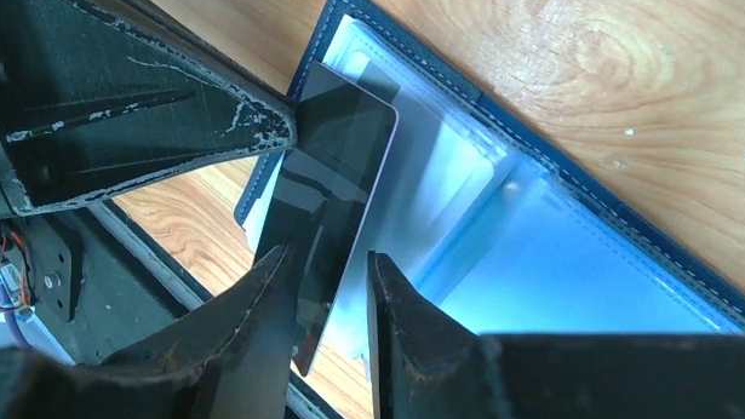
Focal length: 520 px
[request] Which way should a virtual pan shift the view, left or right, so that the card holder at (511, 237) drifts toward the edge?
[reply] Left
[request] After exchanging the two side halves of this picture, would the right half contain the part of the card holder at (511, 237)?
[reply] No
